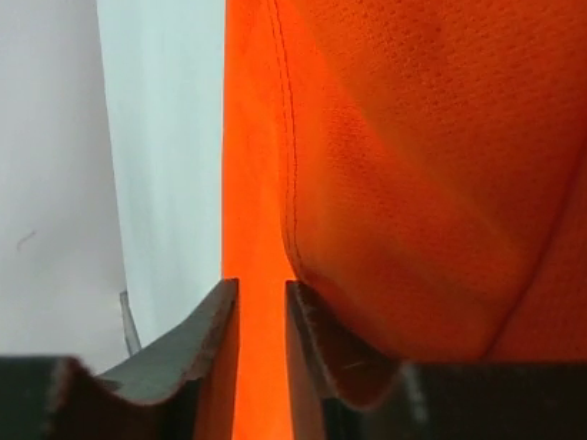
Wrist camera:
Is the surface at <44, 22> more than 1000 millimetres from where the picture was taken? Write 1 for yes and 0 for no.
0

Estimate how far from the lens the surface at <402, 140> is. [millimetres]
Looks like 105 millimetres.

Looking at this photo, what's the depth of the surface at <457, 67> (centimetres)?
Approximately 9.2 centimetres.

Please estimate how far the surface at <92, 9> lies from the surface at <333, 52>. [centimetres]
Around 59.0 centimetres, point to point.

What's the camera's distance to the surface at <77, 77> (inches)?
Estimated at 25.5 inches.

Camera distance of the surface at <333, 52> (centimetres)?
I'd estimate 10.9 centimetres.

